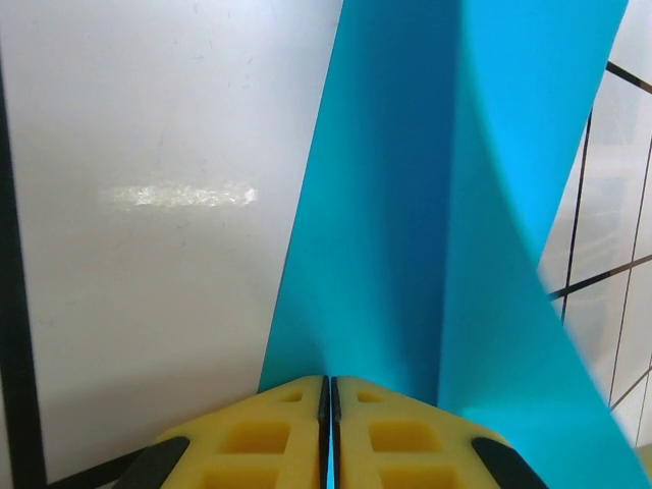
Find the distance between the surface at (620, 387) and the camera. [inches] It's roughly 10.8in from the lens.
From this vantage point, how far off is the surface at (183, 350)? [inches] Looks like 2.8in.
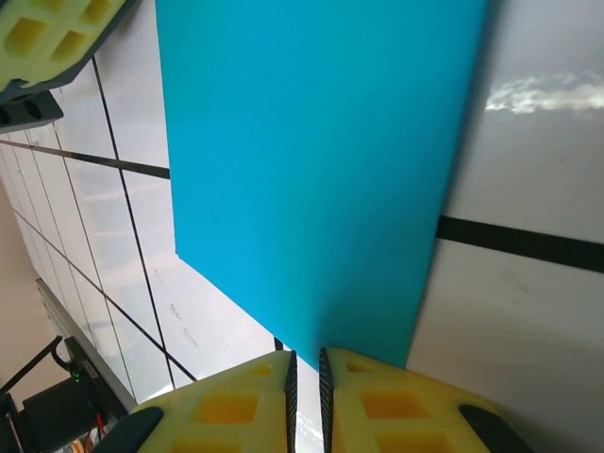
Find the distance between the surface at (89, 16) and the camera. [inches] It's roughly 3.6in from the lens.
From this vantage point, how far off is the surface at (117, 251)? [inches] Looks like 8.1in.
